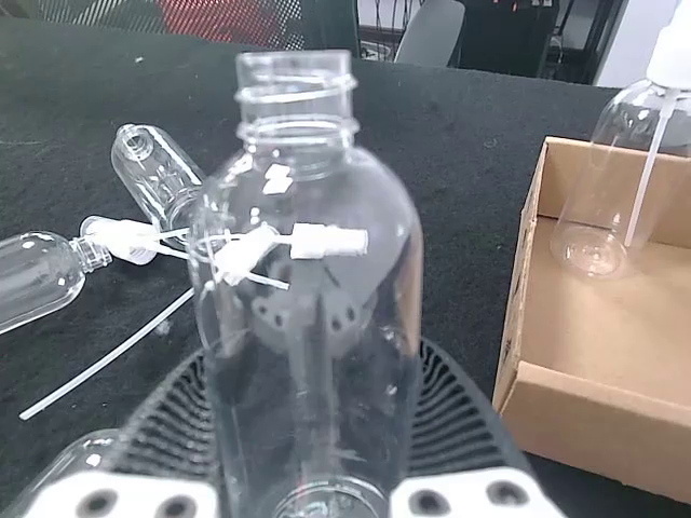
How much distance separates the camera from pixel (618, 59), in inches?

about 58.3 in

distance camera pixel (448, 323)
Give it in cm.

about 25.8 cm

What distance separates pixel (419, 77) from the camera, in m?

about 0.453 m

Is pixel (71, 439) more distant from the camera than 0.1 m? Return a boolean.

true

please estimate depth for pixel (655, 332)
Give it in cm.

about 25.5 cm

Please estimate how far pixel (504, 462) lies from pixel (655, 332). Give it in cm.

about 19.4 cm

